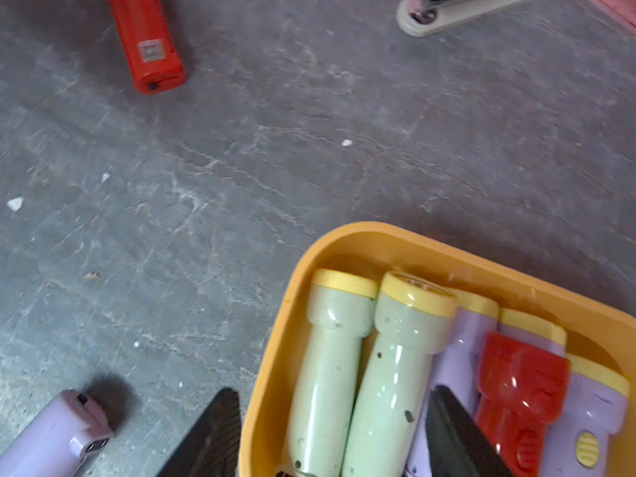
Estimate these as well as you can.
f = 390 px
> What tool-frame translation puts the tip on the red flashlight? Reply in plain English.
Move 144 millimeters to the left, 76 millimeters up and 249 millimeters forward.
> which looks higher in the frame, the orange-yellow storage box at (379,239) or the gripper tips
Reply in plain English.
The orange-yellow storage box at (379,239) is higher in the frame.
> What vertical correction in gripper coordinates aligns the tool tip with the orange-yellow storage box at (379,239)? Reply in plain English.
The up/down offset of the orange-yellow storage box at (379,239) from the tool axis, in the gripper's own frame, is 39 millimeters down.
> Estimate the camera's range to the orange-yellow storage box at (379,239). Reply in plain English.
It's 234 millimeters away.
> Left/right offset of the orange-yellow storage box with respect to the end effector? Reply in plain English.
It comes to 30 millimeters to the right.
